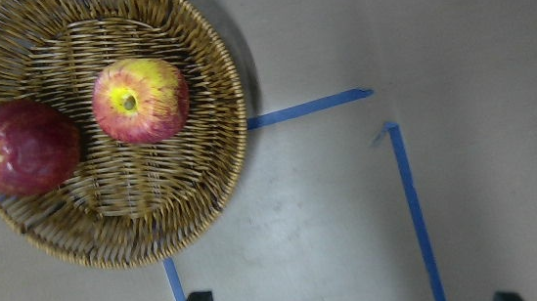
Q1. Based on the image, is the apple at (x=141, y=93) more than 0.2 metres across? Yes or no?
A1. No

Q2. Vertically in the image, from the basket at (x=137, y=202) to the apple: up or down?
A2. Up

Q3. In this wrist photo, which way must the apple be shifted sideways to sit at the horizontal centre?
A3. Right

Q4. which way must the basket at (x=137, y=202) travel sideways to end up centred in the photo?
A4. Right

